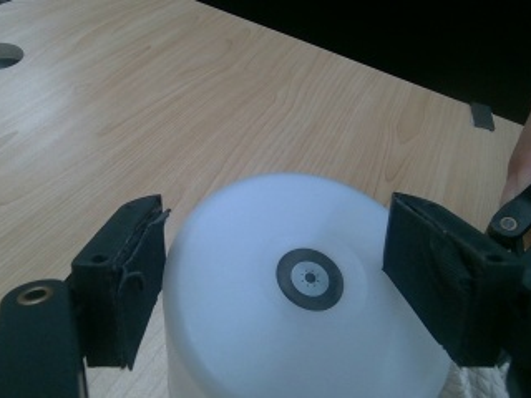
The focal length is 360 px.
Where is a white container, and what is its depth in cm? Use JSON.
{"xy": [314, 335], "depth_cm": 7.8}
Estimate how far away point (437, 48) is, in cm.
48.1
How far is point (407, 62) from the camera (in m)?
0.51
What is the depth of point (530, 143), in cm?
13.6
